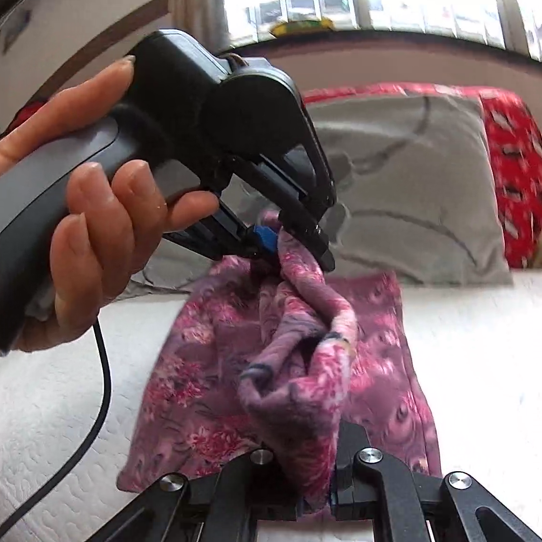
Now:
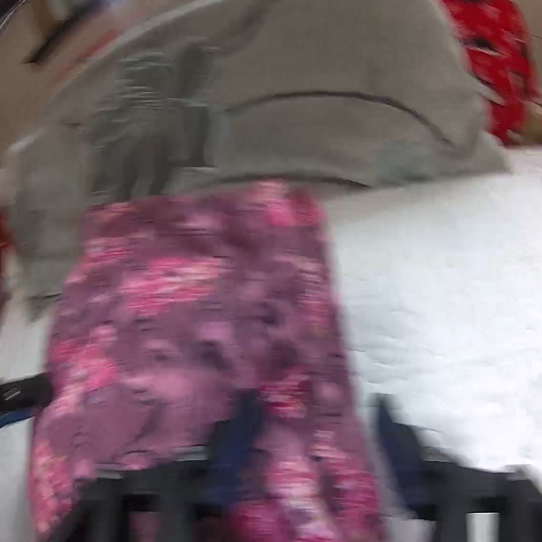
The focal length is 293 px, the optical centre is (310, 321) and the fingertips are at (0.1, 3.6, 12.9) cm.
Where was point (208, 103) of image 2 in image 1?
[345, 204]
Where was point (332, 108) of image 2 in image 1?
[413, 229]
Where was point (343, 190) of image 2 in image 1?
[408, 283]
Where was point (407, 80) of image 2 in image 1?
[460, 221]
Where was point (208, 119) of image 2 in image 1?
[342, 214]
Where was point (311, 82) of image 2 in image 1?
[406, 209]
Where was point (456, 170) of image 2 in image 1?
[477, 281]
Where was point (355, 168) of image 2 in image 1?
[419, 270]
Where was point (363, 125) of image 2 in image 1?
[428, 243]
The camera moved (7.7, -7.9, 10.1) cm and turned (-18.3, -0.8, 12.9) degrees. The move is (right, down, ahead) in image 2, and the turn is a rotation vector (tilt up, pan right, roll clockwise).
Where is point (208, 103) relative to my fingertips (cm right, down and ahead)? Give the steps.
Match in image 1: (345, 204)
Lens distortion: too large to triangulate
Depth ≈ 17.4 cm
Right of the camera ≈ -8.1 cm
Down from the camera ≈ -17.3 cm
From the fingertips = (right, down, depth) - fingertips = (-8.1, -17.3, 17.4) - (0.1, 3.6, 12.9) = (-8.2, -20.9, 4.5) cm
Would closing now pinch that exact spot? no
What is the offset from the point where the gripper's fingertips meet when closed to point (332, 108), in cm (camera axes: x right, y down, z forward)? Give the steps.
Match in image 1: (413, 229)
Lens distortion: too large to triangulate
Depth ≈ 17.4 cm
Right of the camera ≈ 1.6 cm
Down from the camera ≈ -15.8 cm
From the fingertips = (right, down, depth) - fingertips = (1.6, -15.8, 17.4) - (0.1, 3.6, 12.9) = (1.5, -19.4, 4.5) cm
Would closing now pinch that exact spot? no
